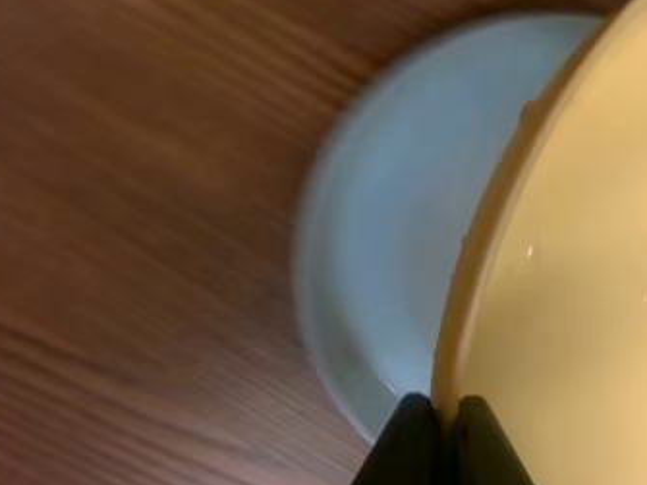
What depth would a depth sensor at the camera report for the point at x=207, y=26?
(A) 25.1 centimeters (B) 83.4 centimeters (C) 55.9 centimeters (D) 37.5 centimeters

A

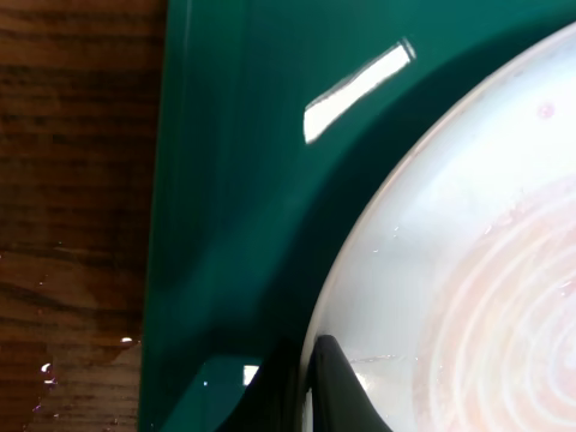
What depth would a depth sensor at the camera report for the point at x=510, y=321?
(A) 2.2 centimeters (B) 10.2 centimeters (C) 1.0 centimeters (D) 4.7 centimeters

B

